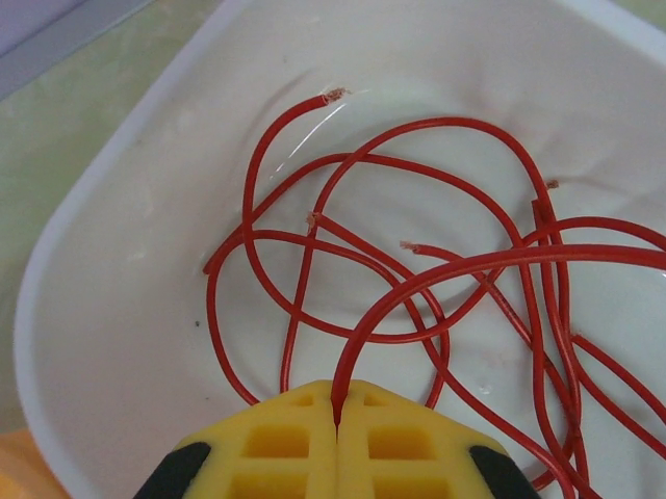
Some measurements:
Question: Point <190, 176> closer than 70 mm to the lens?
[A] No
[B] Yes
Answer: [A]

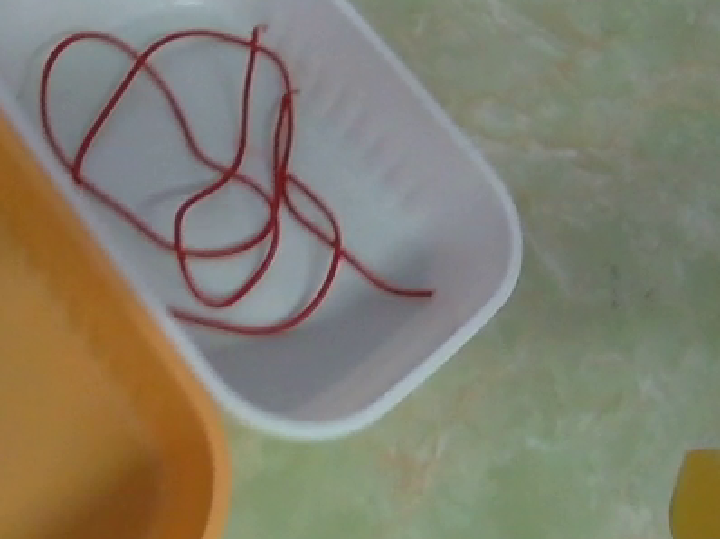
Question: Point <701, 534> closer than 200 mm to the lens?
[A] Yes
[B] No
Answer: [A]

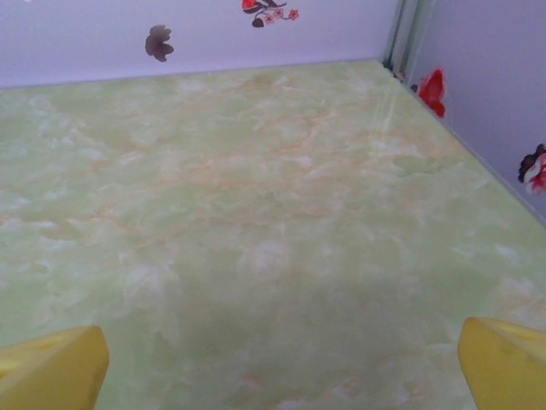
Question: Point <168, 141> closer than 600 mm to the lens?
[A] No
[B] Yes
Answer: [B]

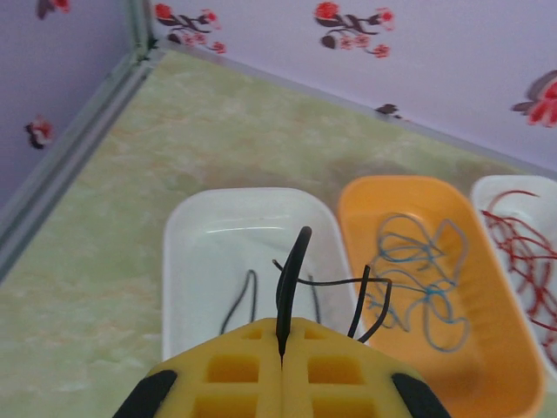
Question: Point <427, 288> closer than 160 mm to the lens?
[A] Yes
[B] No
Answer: [B]

